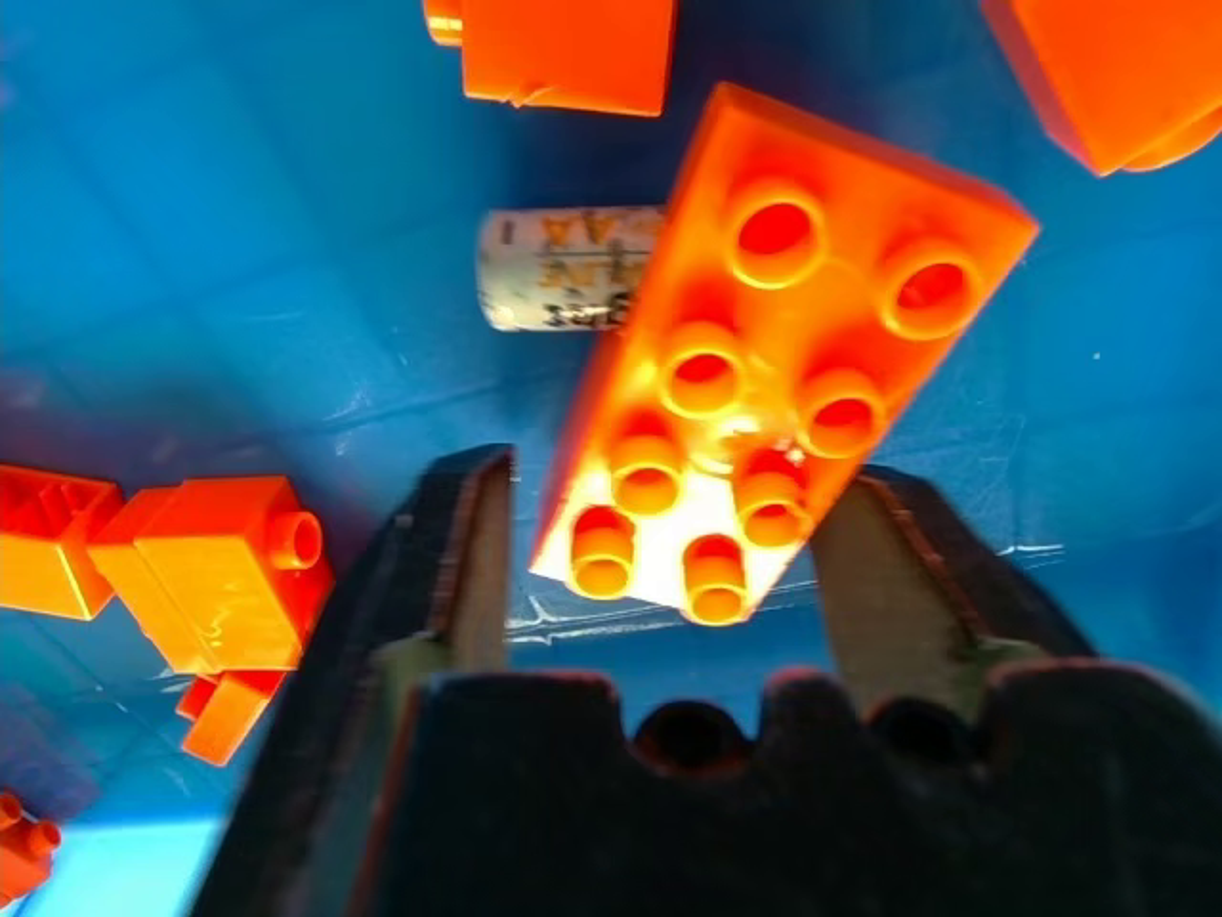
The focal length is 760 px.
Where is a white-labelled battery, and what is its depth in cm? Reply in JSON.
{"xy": [554, 268], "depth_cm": 9.3}
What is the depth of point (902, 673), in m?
0.081
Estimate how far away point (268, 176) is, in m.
0.102
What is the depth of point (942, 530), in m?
0.085
